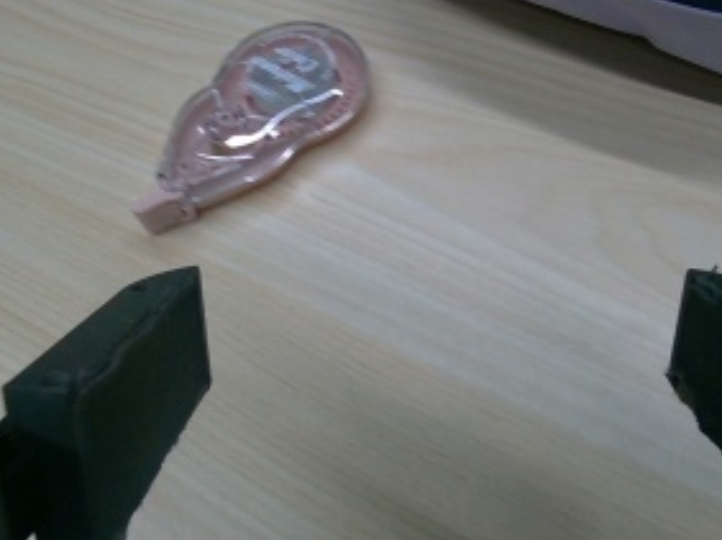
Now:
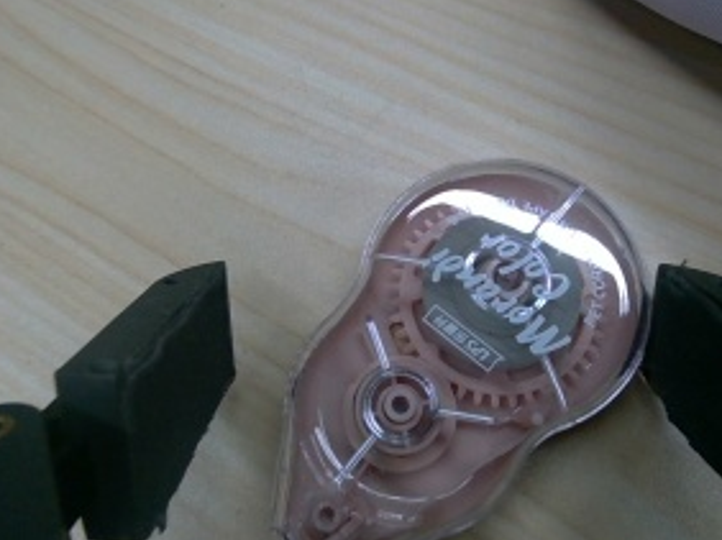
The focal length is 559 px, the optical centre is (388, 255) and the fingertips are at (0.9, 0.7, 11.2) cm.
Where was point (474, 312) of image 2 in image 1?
[266, 79]
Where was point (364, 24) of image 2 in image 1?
out of view
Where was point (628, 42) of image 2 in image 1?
out of view
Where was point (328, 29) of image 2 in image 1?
out of view
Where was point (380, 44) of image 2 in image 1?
out of view
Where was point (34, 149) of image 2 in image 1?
[41, 58]
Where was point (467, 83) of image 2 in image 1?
[295, 5]
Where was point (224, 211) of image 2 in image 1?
[147, 74]
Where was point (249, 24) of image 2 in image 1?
out of view
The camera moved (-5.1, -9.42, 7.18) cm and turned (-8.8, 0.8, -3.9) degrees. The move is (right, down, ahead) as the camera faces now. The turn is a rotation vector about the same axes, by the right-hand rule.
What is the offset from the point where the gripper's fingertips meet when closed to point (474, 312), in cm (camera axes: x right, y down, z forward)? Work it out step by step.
Match in image 1: (266, 79)
Lens distortion: small
Corrected for the turn = (266, 79) rotated by (8.8, -0.8, 3.9) degrees = (266, -31)
Disparity in y = -31 - 312 = -343 px
Pixels from centre = -31 - 255 = -286 px
Depth = (focal length · move down - pixels from centre · move ahead) / disparity = (559 · (-9.42) - (-286) · 7.18) / (-343) = (-5265.78 - (-2053.48)) / (-343) = -3212.3 / (-343) = 9.4 cm
Right of the camera = (x - centre x) · depth / focal length = (474 - 388) · 9.4 / 559 = 1.4 cm
Down from the camera = (y - centre y) · depth / focal length = (312 - 255) · 9.4 / 559 = 1.0 cm
Offset = (right, down, depth) - fingertips = (1.4, 1.0, 9.4) - (0.9, 0.7, 11.2) = (0.5, 0.3, -1.8) cm
Would closing now pinch that exact spot? yes
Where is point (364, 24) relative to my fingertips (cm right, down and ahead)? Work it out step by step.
Match in image 1: out of view, so can't triangulate
Depth ≈ 13.9 cm
Right of the camera = (x - centre x) · depth / focal length = (364 - 388) · 13.9 / 559 = -0.6 cm
Down from the camera = (y - centre y) · depth / focal length = (24 - 255) · 13.9 / 559 = -5.7 cm
Offset = (right, down, depth) - fingertips = (-0.6, -5.7, 13.9) - (0.9, 0.7, 11.2) = (-1.5, -6.4, 2.7) cm
Would closing now pinch that exact spot? no
